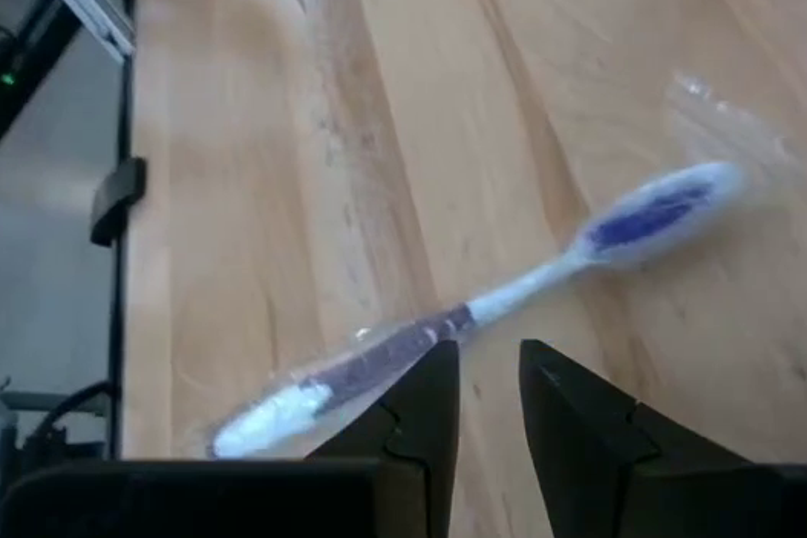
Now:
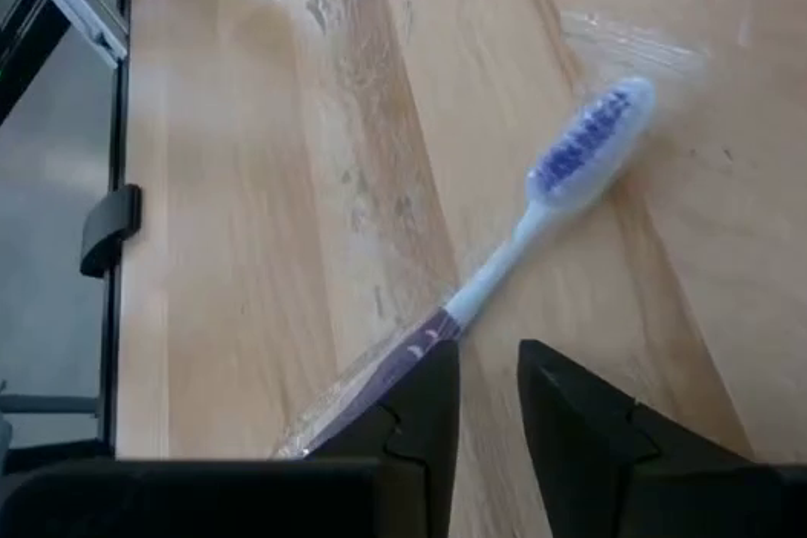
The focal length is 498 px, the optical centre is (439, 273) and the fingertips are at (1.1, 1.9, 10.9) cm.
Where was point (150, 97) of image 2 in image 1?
[154, 89]
